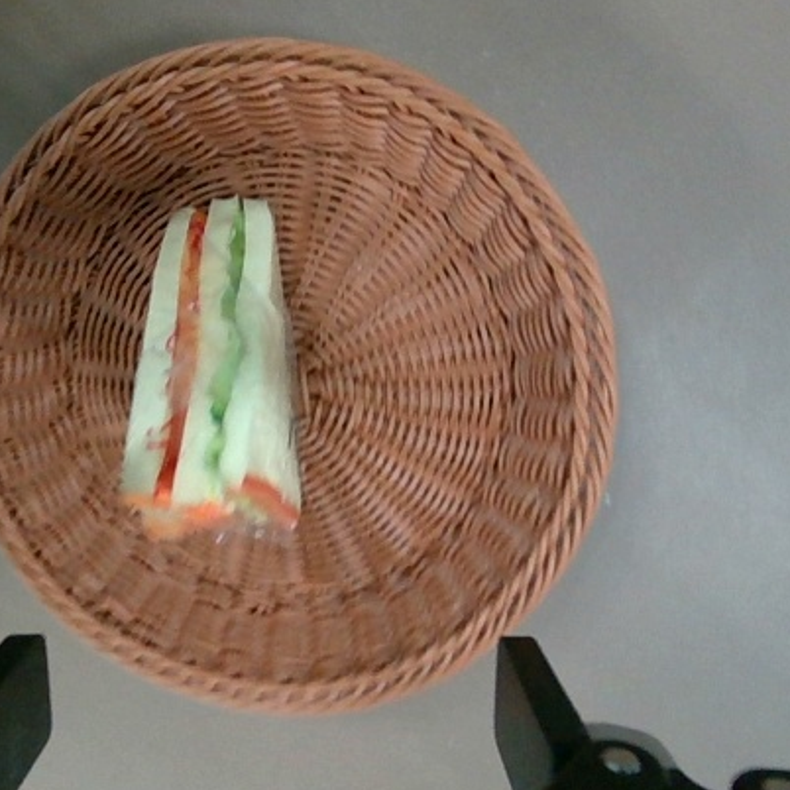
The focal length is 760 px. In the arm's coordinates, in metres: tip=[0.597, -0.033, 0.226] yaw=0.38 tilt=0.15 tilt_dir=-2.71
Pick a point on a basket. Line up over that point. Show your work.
Basket: pixel (468, 395)
Where the gripper would land: (369, 440)
Error right in the image: about 0.045 m
Error up in the image: about 0.022 m
Image right, in the arm's axes = (cos(yaw), sin(yaw)) = (cos(0.38), sin(0.38)) = (0.929, 0.371)
Image up, in the arm's axes = (-sin(yaw), cos(yaw)) = (-0.371, 0.929)
Move = error right * image right + error up * image up = 0.045 * (0.929, 0.371) + 0.022 * (-0.371, 0.929) = (0.034, 0.037) m
New position = tip + move = (0.597, -0.033) + (0.034, 0.037) = (0.631, 0.004) m
Distance to move = sqrt(0.034^2 + 0.037^2) = 0.050 m
Lined up already (within 0.02 m)? 0.050 >= 0.02, so no
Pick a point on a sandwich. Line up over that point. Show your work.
Sandwich: pixel (215, 380)
Where the gripper would land: (369, 440)
Error right in the image: about -0.050 m
Error up in the image: about 0.039 m
Image right, in the arm's axes = (cos(yaw), sin(yaw)) = (cos(0.38), sin(0.38)) = (0.929, 0.371)
Image up, in the arm's axes = (-sin(yaw), cos(yaw)) = (-0.371, 0.929)
Move = error right * image right + error up * image up = -0.050 * (0.929, 0.371) + 0.039 * (-0.371, 0.929) = (-0.061, 0.018) m
New position = tip + move = (0.597, -0.033) + (-0.061, 0.018) = (0.536, -0.015) m
Distance to move = sqrt((-0.061)^2 + 0.018^2) = 0.064 m
Lined up already (within 0.02 m)? 0.064 >= 0.02, so no
